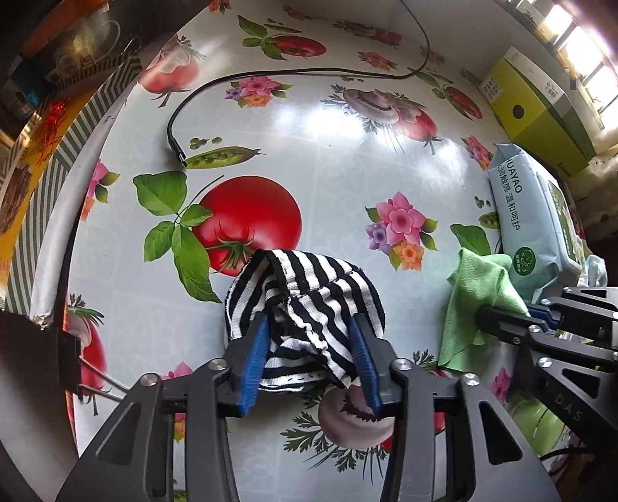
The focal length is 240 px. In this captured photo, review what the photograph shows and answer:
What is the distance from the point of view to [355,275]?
11.4 centimetres

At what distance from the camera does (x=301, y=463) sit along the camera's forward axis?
0.109 m

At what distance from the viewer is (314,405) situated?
121mm

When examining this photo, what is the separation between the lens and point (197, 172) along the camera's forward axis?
0.146 m

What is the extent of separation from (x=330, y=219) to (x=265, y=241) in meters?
0.043

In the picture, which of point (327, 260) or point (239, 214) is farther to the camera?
point (239, 214)

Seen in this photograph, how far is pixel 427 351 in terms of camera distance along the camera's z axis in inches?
5.38

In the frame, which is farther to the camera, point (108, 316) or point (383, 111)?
point (383, 111)

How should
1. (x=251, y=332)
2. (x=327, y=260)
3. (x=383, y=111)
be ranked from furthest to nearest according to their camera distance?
(x=383, y=111) → (x=327, y=260) → (x=251, y=332)

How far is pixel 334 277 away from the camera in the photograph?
0.365 feet

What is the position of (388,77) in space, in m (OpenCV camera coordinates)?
(0.097, -0.218, 0.211)

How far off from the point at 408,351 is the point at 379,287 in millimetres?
47

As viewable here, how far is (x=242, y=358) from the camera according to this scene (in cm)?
8.0

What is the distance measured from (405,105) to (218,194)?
208 millimetres

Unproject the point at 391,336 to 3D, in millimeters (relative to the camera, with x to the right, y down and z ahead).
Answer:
(52, 48, 136)

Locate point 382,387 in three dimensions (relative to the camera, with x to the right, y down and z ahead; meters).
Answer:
(0.025, 0.042, 0.067)

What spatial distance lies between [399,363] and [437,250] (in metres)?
0.112

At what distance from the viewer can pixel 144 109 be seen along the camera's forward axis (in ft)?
0.444

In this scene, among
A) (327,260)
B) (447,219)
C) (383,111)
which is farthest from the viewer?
(383,111)

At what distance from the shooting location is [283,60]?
19.2 cm

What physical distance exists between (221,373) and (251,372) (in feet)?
0.036

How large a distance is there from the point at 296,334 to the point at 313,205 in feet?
0.279

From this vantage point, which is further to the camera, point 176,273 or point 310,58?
point 310,58
